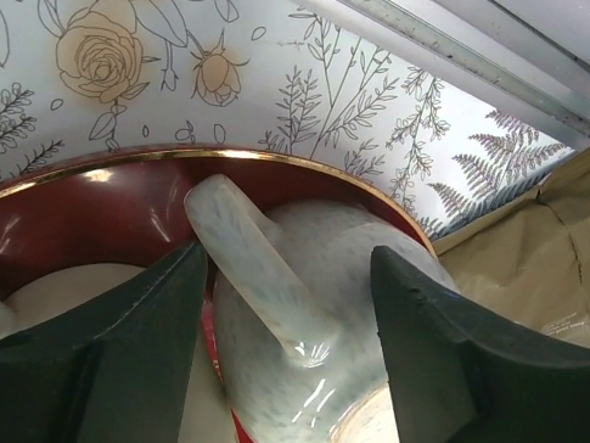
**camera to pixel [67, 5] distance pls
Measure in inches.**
5.4 in

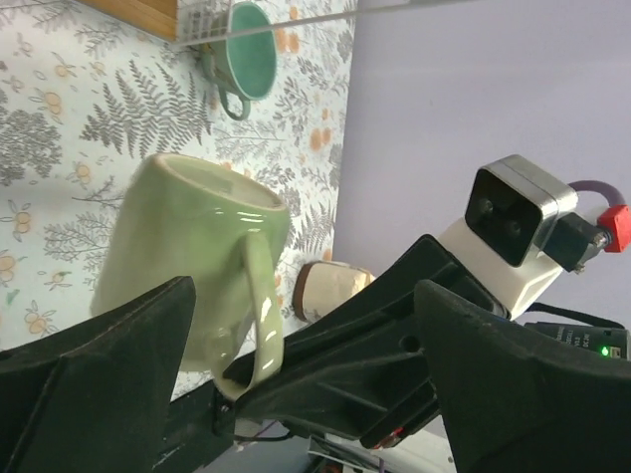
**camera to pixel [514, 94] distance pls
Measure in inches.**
25.9 in

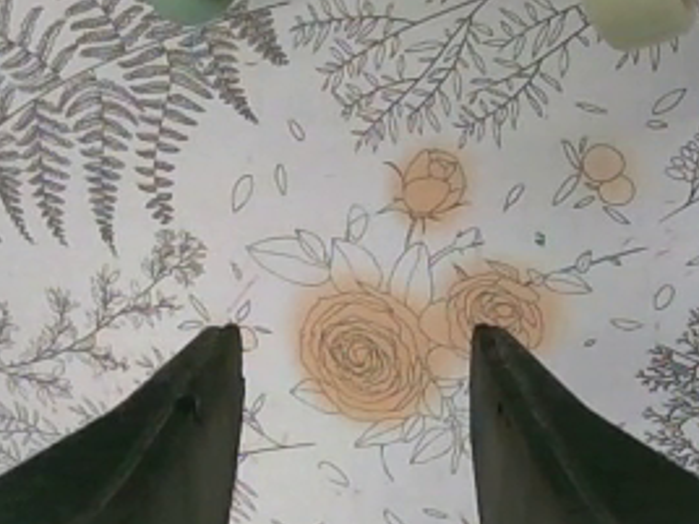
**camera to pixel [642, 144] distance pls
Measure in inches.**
9.6 in

